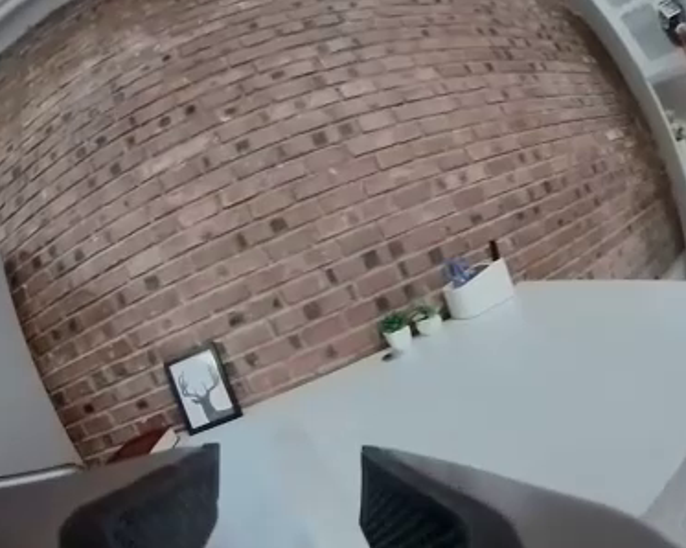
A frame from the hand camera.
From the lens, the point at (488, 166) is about 856 mm away.
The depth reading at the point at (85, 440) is 525 mm.
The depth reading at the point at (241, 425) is 543 mm.
